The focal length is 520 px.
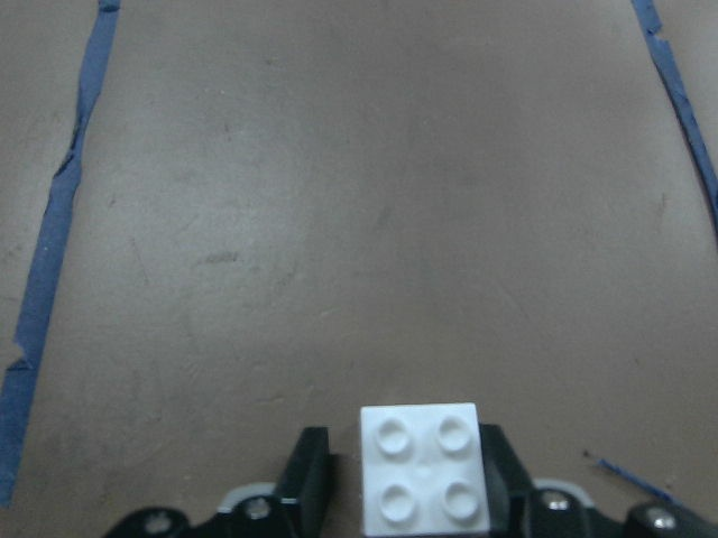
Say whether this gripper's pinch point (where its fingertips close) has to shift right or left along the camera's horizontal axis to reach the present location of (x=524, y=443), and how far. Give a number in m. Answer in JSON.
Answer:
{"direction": "right", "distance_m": 0.038}

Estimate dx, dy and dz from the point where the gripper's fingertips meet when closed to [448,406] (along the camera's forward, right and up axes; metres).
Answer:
(-0.018, 0.012, 0.020)

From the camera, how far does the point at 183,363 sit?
165 mm

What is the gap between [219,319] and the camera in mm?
171

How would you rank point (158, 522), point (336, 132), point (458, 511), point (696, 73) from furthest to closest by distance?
point (696, 73), point (336, 132), point (458, 511), point (158, 522)

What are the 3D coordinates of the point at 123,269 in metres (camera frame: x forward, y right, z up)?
(0.177, -0.081, 0.000)

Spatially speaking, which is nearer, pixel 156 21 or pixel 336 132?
pixel 336 132

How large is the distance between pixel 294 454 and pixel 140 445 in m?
0.051

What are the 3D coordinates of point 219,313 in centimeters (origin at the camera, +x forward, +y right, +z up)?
(17.2, -4.7, -1.5)

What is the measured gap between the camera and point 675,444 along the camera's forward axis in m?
0.161

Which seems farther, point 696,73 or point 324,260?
point 696,73

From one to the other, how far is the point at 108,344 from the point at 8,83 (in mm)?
123

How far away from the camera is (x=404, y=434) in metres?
0.138

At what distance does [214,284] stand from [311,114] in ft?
0.259

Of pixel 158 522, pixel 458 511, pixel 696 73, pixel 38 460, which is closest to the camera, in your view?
pixel 158 522

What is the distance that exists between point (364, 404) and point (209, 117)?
0.413 feet

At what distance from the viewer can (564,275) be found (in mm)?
183

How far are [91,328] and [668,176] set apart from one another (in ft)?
0.708

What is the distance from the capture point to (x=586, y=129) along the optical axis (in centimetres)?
21.0

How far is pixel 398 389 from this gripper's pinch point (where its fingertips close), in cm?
2.0

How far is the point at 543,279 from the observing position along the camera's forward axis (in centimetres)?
18.2

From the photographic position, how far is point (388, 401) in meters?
0.163

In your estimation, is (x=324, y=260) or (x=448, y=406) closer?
(x=448, y=406)

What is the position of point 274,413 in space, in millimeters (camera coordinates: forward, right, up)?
(160, -27, -44)

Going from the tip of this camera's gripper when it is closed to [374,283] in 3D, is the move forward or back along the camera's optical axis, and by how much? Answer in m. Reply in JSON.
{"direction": "forward", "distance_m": 0.019}

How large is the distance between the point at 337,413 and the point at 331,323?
0.029 metres

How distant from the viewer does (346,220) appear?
188 millimetres
